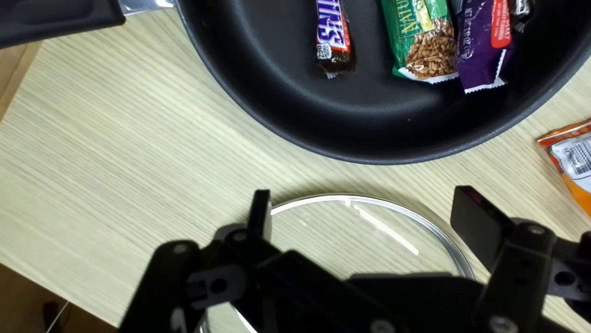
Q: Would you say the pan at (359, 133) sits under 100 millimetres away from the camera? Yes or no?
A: no
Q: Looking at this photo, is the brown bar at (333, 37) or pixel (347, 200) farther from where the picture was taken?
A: pixel (347, 200)
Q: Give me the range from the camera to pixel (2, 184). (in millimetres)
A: approx. 303 millimetres
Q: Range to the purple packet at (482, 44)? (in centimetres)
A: approx. 23.2 centimetres
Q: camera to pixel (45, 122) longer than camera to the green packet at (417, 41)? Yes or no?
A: yes
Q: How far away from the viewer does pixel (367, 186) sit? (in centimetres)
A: approx. 30.2 centimetres
